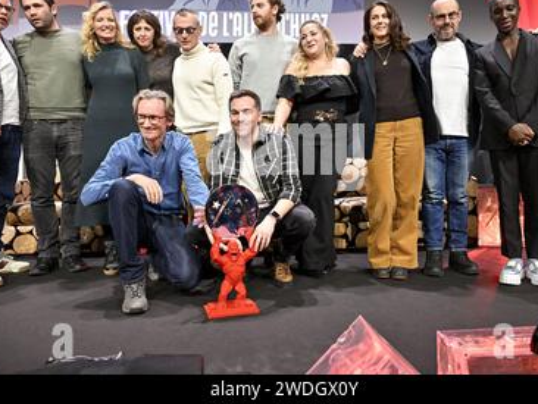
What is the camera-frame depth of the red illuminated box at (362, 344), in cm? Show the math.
Opposite edges: (306, 371), (419, 371)
Actual span across the line of sight ≈ 29.9 cm
Span in pixels = 419 - 306 = 113 px
Focal length ≈ 530 px
Distance = focal length × actual span / span in pixels = 530 × 29.9 / 113 = 140.2 cm
